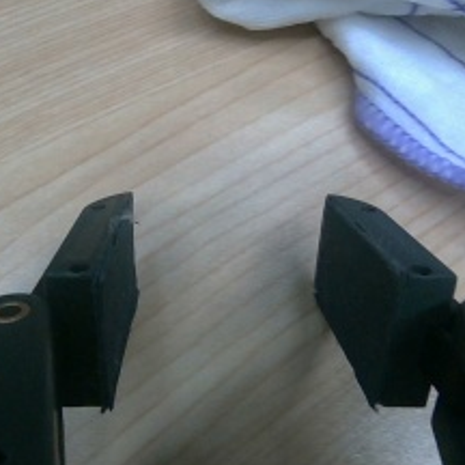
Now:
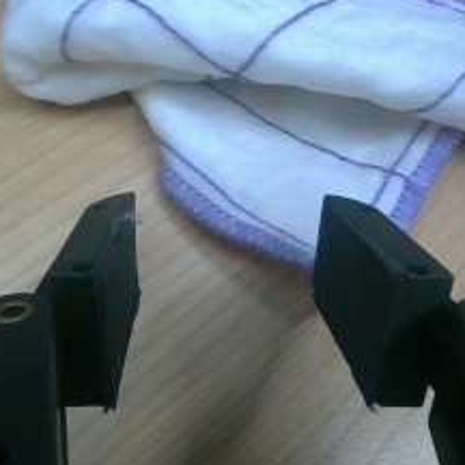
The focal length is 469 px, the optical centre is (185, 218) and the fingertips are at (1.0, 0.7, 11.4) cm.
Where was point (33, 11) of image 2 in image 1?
out of view
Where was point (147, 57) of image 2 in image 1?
out of view
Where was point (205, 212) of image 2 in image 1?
[414, 152]
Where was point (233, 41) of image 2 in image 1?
out of view
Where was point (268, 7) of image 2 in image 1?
out of view
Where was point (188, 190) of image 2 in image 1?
[393, 128]
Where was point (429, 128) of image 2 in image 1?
out of view
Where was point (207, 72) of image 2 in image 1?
[429, 2]
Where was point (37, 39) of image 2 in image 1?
out of view
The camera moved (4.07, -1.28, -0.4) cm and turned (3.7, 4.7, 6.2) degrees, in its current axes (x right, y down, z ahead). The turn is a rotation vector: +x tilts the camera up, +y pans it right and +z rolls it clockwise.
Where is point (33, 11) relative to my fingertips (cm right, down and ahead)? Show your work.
Same point in image 1: out of view, so can't triangulate
Depth by eye ≈ 13.2 cm
Right of the camera = (x - centre x) · depth / focal length = (33 - 185) · 13.2 / 469 = -4.3 cm
Down from the camera = (y - centre y) · depth / focal length = (11 - 218) · 13.2 / 469 = -5.8 cm
Offset = (right, down, depth) - fingertips = (-4.3, -5.8, 13.2) - (1.0, 0.7, 11.4) = (-5.3, -6.5, 1.8) cm
Would closing now pinch that exact spot? no
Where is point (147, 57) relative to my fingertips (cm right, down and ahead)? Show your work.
Same point in image 1: out of view, so can't triangulate
Depth by eye ≈ 13.0 cm
Right of the camera = (x - centre x) · depth / focal length = (147 - 185) · 13.0 / 469 = -1.1 cm
Down from the camera = (y - centre y) · depth / focal length = (57 - 218) · 13.0 / 469 = -4.5 cm
Offset = (right, down, depth) - fingertips = (-1.1, -4.5, 13.0) - (1.0, 0.7, 11.4) = (-2.1, -5.2, 1.6) cm
Would closing now pinch that exact spot? no
